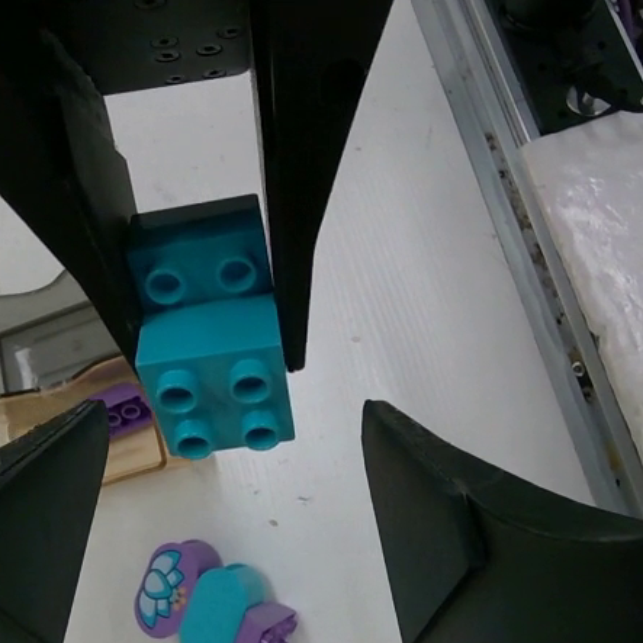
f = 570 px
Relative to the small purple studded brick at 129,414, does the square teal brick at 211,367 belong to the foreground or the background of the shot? The foreground
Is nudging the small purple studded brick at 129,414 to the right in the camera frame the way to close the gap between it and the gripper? Yes
